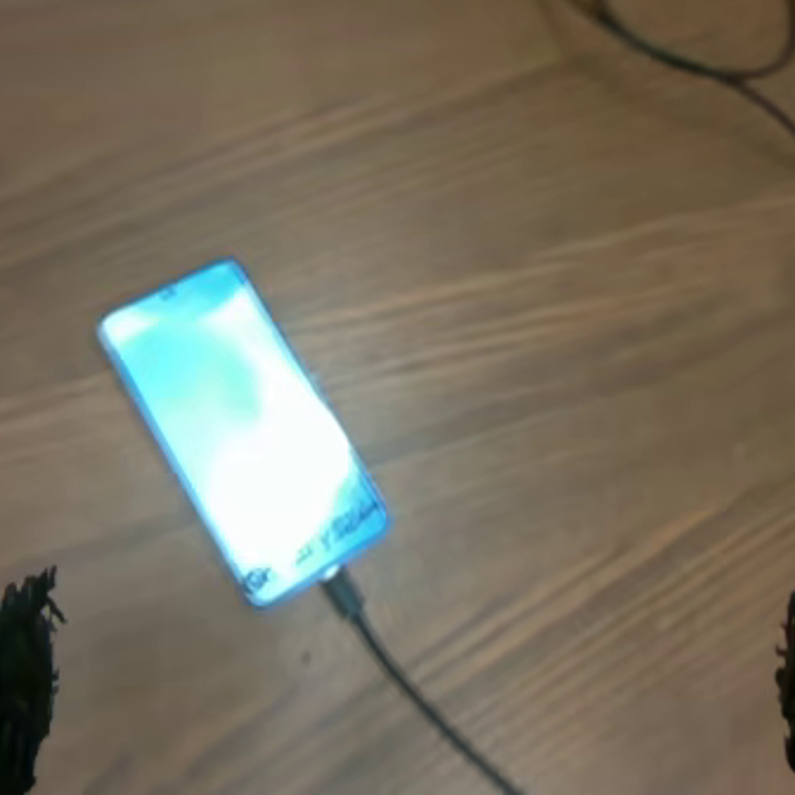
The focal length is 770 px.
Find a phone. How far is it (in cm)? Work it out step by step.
Position in the image: (247, 431)
Opposite edges: (164, 287), (327, 570)
Size in pixels = √((327 − 164)² + (570 − 287)²) = 327 px
Real size ≈ 15.7 cm
Distance from the camera = focal length × real size / size in pixels = 770 × 15.7 / 327 = 37.0 cm
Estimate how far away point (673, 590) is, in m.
0.401
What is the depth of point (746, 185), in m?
0.485
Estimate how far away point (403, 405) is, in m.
0.394
